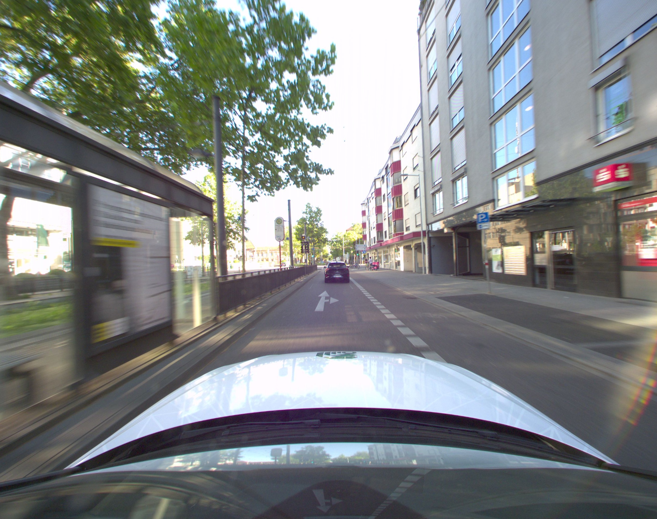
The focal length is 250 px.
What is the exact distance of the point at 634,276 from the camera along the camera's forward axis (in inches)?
291

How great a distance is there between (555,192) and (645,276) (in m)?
3.75

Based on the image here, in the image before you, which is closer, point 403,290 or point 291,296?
point 291,296

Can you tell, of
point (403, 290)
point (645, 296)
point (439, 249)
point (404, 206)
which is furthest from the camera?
point (404, 206)

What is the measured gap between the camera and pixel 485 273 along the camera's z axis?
47.1 ft

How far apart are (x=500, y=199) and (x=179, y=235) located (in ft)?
290

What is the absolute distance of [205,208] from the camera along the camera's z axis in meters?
4.96

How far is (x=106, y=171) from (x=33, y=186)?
1.92 metres

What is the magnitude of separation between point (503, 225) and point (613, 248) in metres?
4.77

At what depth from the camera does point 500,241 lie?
12397mm

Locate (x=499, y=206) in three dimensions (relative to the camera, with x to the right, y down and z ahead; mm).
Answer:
(8420, -2552, 12403)

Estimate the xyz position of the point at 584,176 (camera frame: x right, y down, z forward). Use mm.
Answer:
(8427, -2699, 8233)

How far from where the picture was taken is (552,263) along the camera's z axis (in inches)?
455

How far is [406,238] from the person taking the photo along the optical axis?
2400 cm

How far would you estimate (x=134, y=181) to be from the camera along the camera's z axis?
320cm

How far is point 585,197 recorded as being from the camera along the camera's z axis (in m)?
8.18

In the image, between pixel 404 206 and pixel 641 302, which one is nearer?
pixel 641 302

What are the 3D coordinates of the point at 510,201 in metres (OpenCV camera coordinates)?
(8.51, -2.68, 11.80)

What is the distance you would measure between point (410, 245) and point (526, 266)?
18246 millimetres

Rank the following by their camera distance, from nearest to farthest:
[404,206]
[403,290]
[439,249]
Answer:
[403,290]
[439,249]
[404,206]

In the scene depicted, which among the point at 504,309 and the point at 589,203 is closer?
the point at 504,309

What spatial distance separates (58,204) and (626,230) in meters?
14.3

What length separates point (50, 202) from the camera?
381cm
